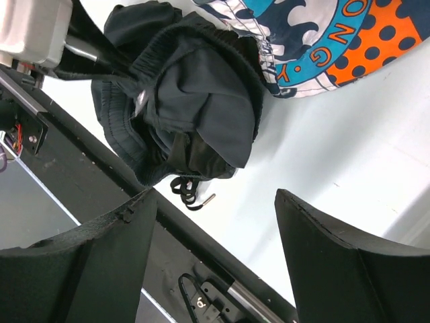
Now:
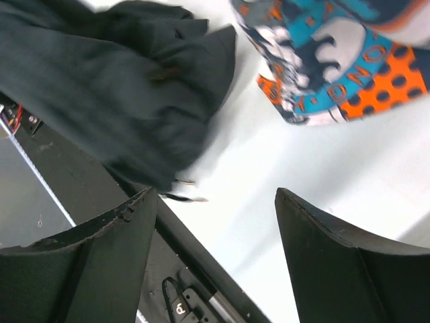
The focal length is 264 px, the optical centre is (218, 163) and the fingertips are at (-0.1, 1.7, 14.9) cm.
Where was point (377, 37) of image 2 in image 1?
out of view
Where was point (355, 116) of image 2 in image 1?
[345, 80]
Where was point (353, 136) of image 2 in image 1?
[348, 101]
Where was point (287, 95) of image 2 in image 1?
[267, 66]
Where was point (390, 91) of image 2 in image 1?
[380, 46]
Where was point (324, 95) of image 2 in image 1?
[307, 60]
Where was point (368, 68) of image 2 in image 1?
[350, 24]
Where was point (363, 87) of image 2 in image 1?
[349, 45]
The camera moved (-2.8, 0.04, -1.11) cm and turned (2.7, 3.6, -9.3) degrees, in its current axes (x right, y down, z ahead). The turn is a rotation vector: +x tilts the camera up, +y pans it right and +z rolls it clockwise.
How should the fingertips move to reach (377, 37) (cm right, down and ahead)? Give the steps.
Same point in image 1: out of view, so can't triangulate
Depth by eye ~ 24.4 cm
Right of the camera ~ 15.0 cm
Down from the camera ~ -11.8 cm
From the fingertips = (right, down, depth) - fingertips = (15.0, -11.8, 24.4) - (-0.1, 1.7, 14.9) = (15.1, -13.5, 9.5) cm
Is that point where the fingertips would close? no
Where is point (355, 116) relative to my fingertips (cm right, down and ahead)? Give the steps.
Same point in image 1: (345, 80)
Lens distortion: small
Corrected for the turn = (345, 80) rotated by (-2.7, -3.6, 9.3) degrees = (334, 115)
Shift in x = 334 - 355 = -21 px
Pixels from centre = 334 - 218 = 116 px
Depth = (focal length * move right - pixels from centre * move ahead) / shift = (264 * (-2.8) - 116 * (-1.11)) / (-21) = (-739.2 - (-128.76)) / (-21) = -610.44 / (-21) = 29.1 cm
Right of the camera ~ 15.4 cm
Down from the camera ~ -5.2 cm
From the fingertips = (right, down, depth) - fingertips = (15.4, -5.2, 29.1) - (-0.1, 1.7, 14.9) = (15.5, -6.9, 14.2) cm
Is that point where the fingertips would close? no
